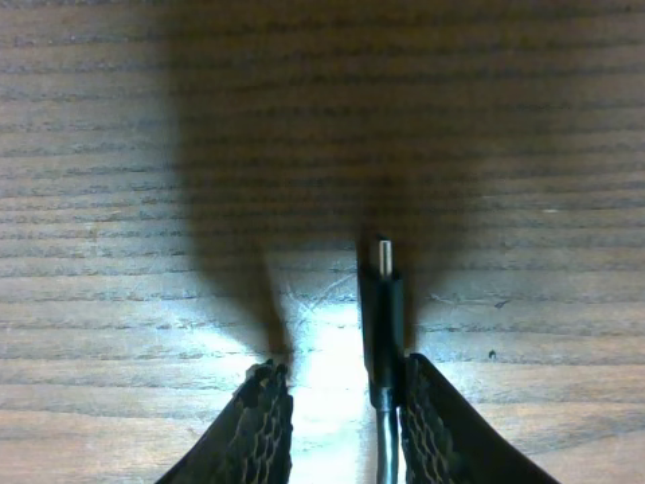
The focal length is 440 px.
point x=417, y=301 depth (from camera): 0.095 m
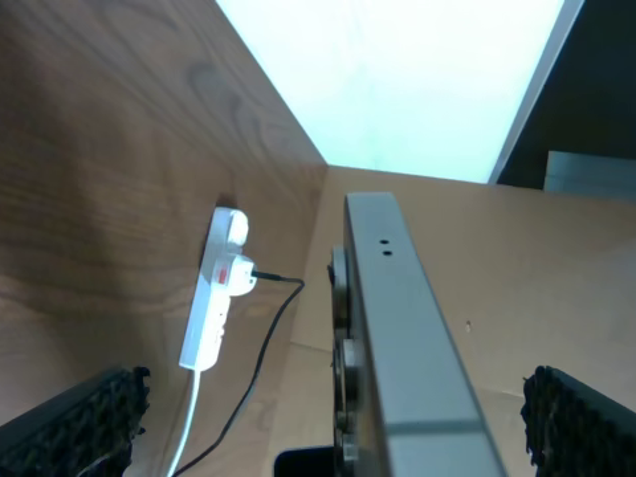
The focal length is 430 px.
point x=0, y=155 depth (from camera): 0.289 m
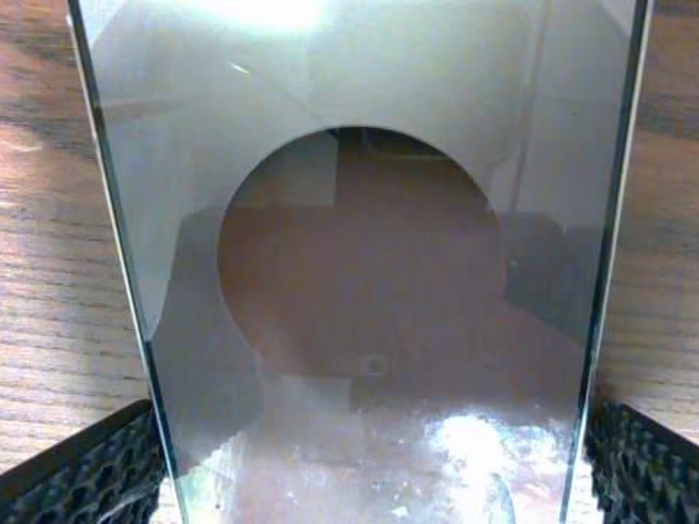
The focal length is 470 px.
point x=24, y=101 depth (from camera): 0.080 m
